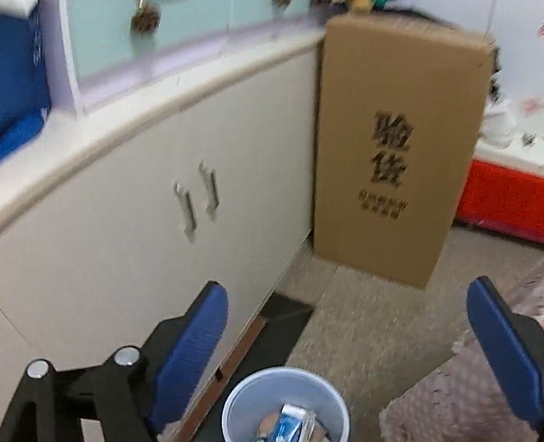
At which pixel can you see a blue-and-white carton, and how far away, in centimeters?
[290, 423], 75.4 centimeters

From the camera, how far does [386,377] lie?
89.9cm

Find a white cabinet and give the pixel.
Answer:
[129, 221]

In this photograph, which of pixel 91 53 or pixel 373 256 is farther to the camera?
pixel 373 256

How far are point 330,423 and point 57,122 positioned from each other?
0.798 metres

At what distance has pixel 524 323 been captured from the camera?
7.4 centimetres

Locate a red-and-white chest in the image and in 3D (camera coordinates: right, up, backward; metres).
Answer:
(530,187), at (0.967, 0.113, -1.049)

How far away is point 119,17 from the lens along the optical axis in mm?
437

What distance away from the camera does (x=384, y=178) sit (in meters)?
0.959

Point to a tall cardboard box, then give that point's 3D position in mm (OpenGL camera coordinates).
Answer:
(400,153), at (346, 183, -888)

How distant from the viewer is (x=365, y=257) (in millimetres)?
1182

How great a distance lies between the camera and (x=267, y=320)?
1.094 m

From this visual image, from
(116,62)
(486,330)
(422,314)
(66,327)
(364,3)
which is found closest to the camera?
(486,330)

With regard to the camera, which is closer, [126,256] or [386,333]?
[126,256]

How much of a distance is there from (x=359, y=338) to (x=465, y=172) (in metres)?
0.589

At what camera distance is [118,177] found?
44.8cm

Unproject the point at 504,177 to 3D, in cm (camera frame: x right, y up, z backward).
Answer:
(86.6, 15.4, -108.7)

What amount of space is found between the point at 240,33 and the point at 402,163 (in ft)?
1.805

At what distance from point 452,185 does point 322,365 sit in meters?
0.642

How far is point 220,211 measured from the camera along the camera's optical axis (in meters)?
0.711

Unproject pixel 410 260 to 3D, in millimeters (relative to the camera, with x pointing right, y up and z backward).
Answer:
(459, -139, -1093)
